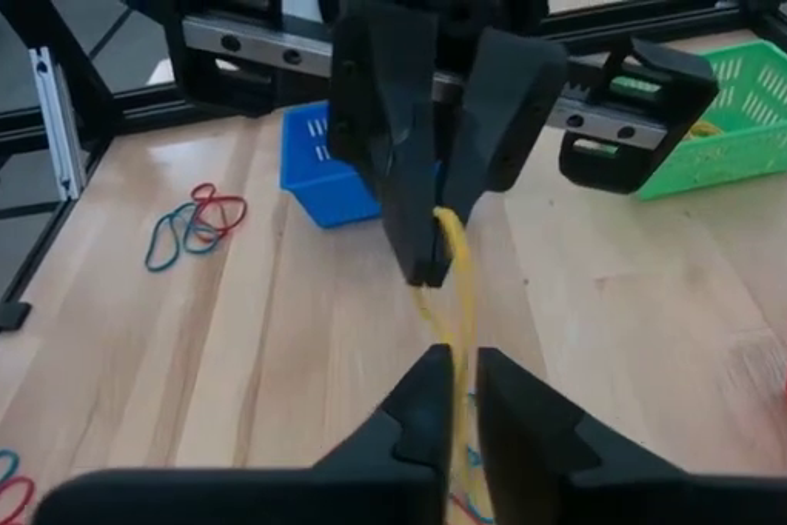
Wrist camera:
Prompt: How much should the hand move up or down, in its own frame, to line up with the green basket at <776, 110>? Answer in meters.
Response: Go 0.043 meters up.

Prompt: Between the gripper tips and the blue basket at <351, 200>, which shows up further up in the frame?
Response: In the frame, the blue basket at <351, 200> appears further up.

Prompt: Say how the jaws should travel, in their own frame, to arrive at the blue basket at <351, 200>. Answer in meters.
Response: It's 0.066 meters left, 0.026 meters down and 0.298 meters forward in the gripper's frame.

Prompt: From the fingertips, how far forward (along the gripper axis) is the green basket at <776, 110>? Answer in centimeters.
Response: 32.7 centimeters or so.

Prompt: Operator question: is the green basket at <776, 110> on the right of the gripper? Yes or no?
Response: Yes

